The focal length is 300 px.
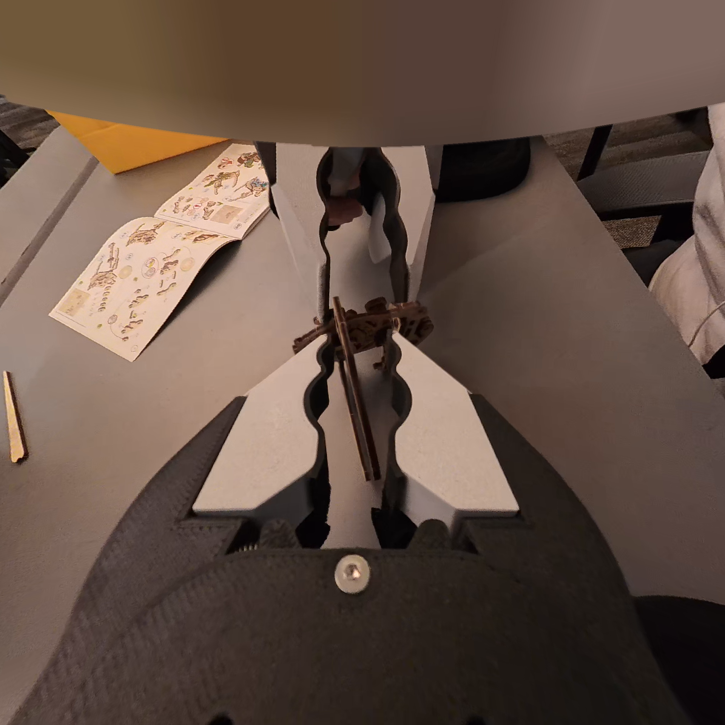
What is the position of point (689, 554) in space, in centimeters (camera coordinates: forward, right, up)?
(13.3, 14.3, -8.4)

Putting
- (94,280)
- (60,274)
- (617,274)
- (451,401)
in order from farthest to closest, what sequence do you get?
(60,274)
(94,280)
(617,274)
(451,401)

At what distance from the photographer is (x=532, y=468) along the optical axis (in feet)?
0.236

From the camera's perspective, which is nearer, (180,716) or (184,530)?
(180,716)

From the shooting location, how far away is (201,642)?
0.043m

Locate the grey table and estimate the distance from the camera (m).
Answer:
[118,431], 0.219 m

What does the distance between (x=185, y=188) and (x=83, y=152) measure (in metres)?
0.300

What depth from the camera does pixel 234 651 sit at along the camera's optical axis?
4.2cm

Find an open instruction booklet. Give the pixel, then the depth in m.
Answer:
(157, 255), 0.294 m

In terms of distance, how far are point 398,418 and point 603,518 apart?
0.109m

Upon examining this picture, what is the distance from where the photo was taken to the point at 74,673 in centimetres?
4.3

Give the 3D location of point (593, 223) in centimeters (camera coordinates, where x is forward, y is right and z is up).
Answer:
(23.2, 17.7, 10.6)

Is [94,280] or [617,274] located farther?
[94,280]

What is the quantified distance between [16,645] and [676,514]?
1.123 feet

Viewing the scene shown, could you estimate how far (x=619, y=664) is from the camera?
44 millimetres

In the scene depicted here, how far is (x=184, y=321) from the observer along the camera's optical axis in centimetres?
26.2

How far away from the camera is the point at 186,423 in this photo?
0.696 feet

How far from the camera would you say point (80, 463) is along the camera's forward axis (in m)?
0.212

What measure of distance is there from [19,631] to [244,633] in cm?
23.7

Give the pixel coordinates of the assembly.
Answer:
[392,325]
